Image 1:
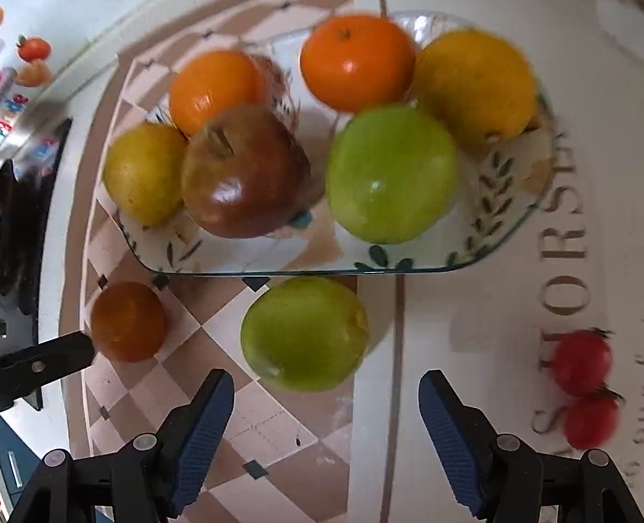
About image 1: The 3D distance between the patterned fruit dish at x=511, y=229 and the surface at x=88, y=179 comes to 38 cm.
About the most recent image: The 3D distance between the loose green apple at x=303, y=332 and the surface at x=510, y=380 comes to 11 cm.
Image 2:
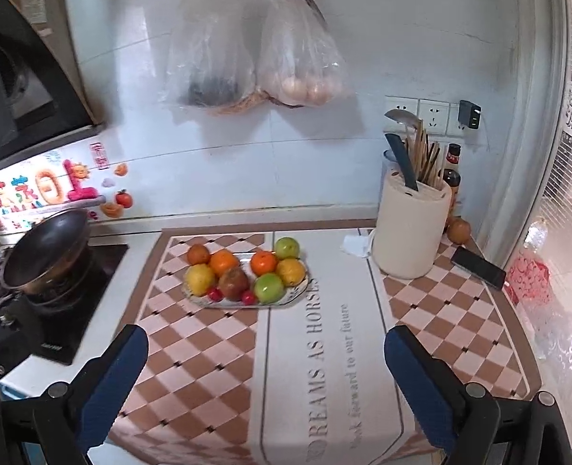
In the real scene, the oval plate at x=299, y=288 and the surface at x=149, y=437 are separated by 42 cm, point to point.
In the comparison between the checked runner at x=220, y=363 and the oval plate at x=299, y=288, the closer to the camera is the checked runner.
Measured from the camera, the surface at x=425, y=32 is 49 cm away.
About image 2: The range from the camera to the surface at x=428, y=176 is 54 cm.
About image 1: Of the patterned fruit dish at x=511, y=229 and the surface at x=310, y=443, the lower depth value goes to the patterned fruit dish at x=511, y=229.
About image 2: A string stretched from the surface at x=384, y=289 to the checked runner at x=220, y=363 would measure 37 cm.
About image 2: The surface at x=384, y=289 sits 60 cm from the camera.
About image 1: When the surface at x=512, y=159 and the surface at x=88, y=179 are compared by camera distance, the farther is the surface at x=88, y=179.
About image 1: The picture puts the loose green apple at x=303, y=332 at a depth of 13 cm.
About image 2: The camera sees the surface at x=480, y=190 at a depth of 74 cm.
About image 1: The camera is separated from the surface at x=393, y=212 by 12 cm.
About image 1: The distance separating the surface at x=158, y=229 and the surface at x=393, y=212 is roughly 16 cm.
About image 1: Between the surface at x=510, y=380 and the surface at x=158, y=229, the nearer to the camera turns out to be the surface at x=510, y=380.
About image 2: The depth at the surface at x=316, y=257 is 69 cm.
